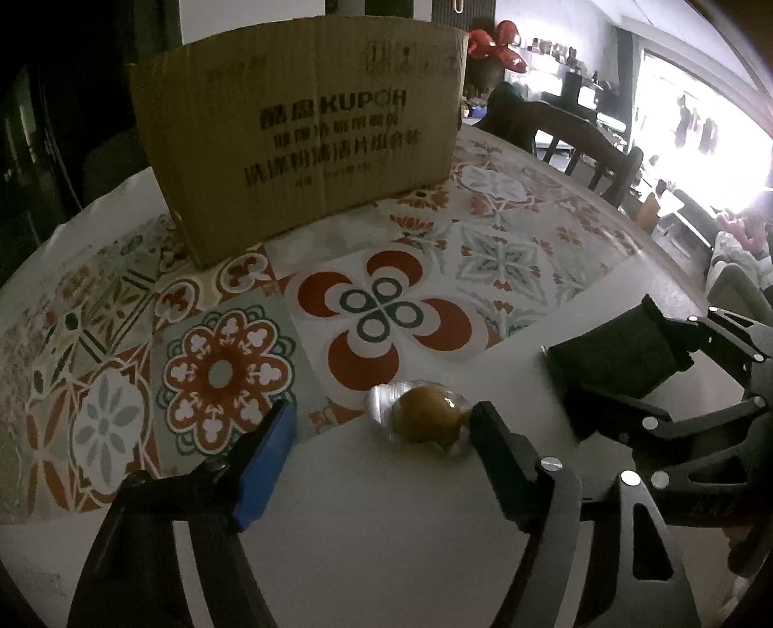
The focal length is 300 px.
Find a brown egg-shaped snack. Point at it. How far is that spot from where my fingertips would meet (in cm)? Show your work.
Where the fingertips would meet: at (382, 405), depth ≈ 13.1 cm
Brown egg-shaped snack: at (425, 415), depth ≈ 10.5 cm
Forward = object depth − fingertip depth = 10.5 − 13.1 = -2.6 cm
Right of the fingertips ≈ 1.6 cm
Down from the fingertips ≈ -0.3 cm
Total distance = √(forward² + right² + down²) = √((-2.6)² + 1.6² + (-0.3)²) = 3.1 cm
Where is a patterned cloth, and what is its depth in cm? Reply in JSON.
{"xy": [149, 361], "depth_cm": 13.4}
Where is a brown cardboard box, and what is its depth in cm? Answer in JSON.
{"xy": [269, 129], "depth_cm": 13.3}
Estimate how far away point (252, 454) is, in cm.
7.5
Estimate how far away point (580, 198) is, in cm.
26.3
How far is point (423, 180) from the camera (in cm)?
23.1
